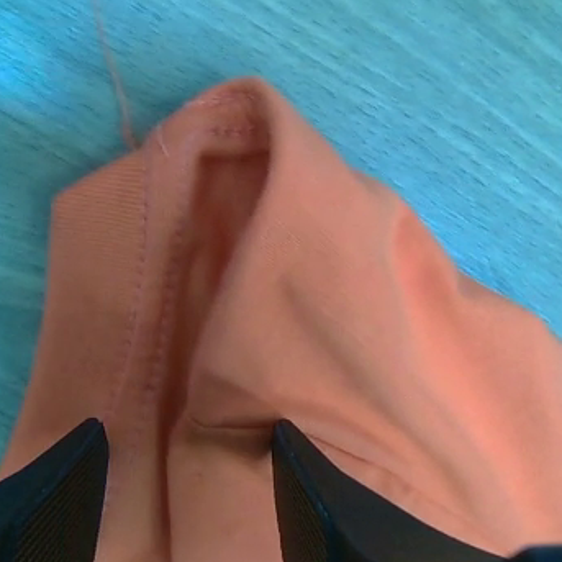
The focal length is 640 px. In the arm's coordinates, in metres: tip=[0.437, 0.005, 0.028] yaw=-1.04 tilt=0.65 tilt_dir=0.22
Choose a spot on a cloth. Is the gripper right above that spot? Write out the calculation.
Cloth: at (243, 285)
Spot straight below the gripper: (183, 417)
Error right in the picture: about 0.013 m
Error up in the picture: about 0.033 m
Picture right, in the arm's axes = (cos(yaw), sin(yaw)) = (cos(-1.04), sin(-1.04)) = (0.506, -0.862)
Picture up, in the arm's axes = (-sin(yaw), cos(yaw)) = (0.862, 0.506)
Move = error right * picture right + error up * picture up = 0.013 * (0.506, -0.862) + 0.033 * (0.862, 0.506) = (0.035, 0.005) m
New position = tip + move = (0.437, 0.005) + (0.035, 0.005) = (0.472, 0.010) m
Distance to move = sqrt(0.035^2 + 0.005^2) = 0.035 m
Lined up (within 0.02 m)? 0.035 >= 0.02, so no
